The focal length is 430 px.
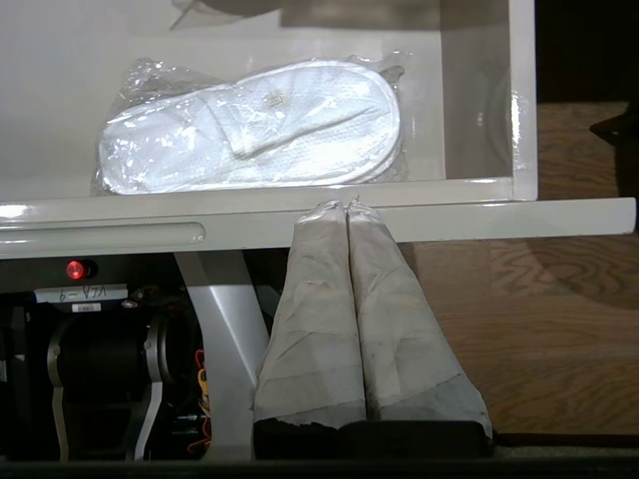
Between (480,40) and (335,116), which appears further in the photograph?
(335,116)

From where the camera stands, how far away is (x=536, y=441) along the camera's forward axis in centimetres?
82.4

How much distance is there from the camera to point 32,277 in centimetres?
56.8

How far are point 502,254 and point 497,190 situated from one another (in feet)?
1.944

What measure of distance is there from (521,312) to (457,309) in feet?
0.392

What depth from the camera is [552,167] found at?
0.791 metres

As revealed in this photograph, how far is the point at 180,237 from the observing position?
0.697 ft

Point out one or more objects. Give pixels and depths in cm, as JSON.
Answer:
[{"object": "wooden floor", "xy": [578, 332], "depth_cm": 80.3}]

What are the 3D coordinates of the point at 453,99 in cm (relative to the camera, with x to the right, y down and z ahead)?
(11.6, -12.1, 37.0)

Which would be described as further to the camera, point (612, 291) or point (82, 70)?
point (612, 291)

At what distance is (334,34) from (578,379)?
77.4 cm

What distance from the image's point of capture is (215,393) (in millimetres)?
554

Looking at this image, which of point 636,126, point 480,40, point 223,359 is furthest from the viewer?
point 636,126

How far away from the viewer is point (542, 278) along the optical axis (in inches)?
31.40

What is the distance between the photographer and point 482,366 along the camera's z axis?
0.803m

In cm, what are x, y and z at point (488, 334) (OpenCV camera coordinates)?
(31.7, 17.8, 80.1)

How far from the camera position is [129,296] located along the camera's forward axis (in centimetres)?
57.3

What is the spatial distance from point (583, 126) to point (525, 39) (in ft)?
2.143
